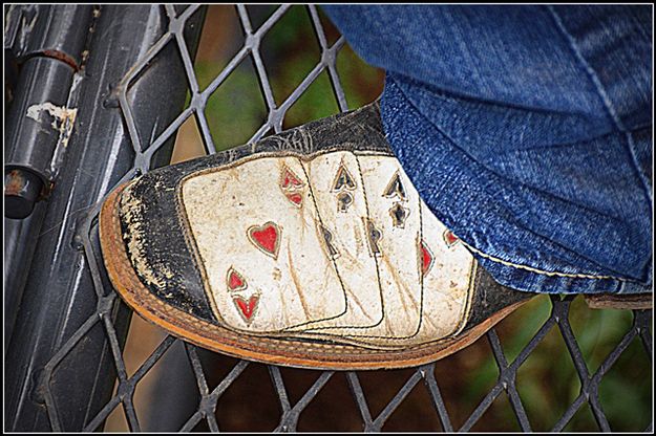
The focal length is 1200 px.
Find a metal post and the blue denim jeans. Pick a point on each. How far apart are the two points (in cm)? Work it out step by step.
Metal post: pixel (65, 229), depth ≈ 59.2 cm
Blue denim jeans: pixel (524, 134), depth ≈ 49.0 cm
Difference across the image ≈ 21.3 cm
Depth difference = 59.2 − 49.0 = 10.2 cm
Distance = √(difference across the image² + depth difference²) = √(21.3² + 10.2²) = 23.6 cm
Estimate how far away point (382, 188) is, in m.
0.561
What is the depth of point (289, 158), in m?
0.575
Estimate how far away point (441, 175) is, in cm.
53.1
